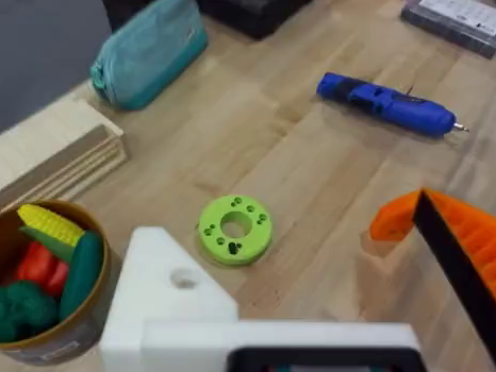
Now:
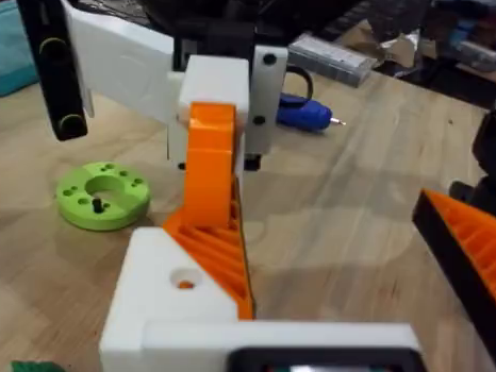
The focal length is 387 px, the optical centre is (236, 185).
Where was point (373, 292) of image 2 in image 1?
[469, 338]
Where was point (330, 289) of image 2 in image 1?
[428, 333]
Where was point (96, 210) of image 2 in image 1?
[231, 252]
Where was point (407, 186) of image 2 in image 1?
out of view
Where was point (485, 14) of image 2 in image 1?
out of view
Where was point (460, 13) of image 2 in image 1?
out of view
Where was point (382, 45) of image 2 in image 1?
out of view
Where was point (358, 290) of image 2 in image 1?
[455, 335]
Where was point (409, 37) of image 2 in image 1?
out of view
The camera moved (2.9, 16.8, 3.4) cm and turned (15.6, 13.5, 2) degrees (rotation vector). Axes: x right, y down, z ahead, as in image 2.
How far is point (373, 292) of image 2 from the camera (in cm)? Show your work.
Same point in image 1: (469, 338)
Lens distortion: small
Corrected for the turn = (469, 338) rotated by (-15.6, -13.5, -2) degrees = (389, 443)
Shift in y = 443 - 292 = 151 px
Pixels from centre = 443 - 185 = 258 px
Depth = (focal length × move down - pixels from centre × move ahead) / shift = (387 × 16.8 - 258 × 3.4) / 151 = (6501.6 - 877.2) / 151 = 5624.4 / 151 = 37.2 cm
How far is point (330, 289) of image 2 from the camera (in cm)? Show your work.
Same point in image 1: (428, 333)
Lens distortion: small
Corrected for the turn = (428, 333) rotated by (-15.6, -13.5, -2) degrees = (350, 444)
Shift in y = 444 - 289 = 155 px
Pixels from centre = 444 - 185 = 259 px
Depth = (focal length × move down - pixels from centre × move ahead) / shift = (387 × 16.8 - 259 × 3.4) / 155 = (6501.6 - 880.6) / 155 = 5621 / 155 = 36.3 cm
